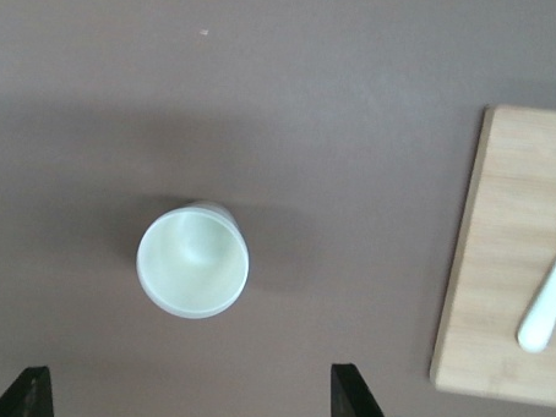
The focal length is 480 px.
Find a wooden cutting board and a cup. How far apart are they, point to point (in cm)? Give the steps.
Wooden cutting board: at (535, 154), depth: about 35.7 cm
Cup: at (192, 256), depth: about 40.3 cm
Offset across the image: about 27.5 cm
Depth offset = 40.3 - 35.7 = 4.6 cm
Distance = sqrt(offset across the image^2 + depth offset^2) = sqrt(27.5^2 + 4.6^2) = 27.9 cm
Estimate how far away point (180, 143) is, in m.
0.390
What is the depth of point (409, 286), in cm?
39.6
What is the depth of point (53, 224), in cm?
40.9
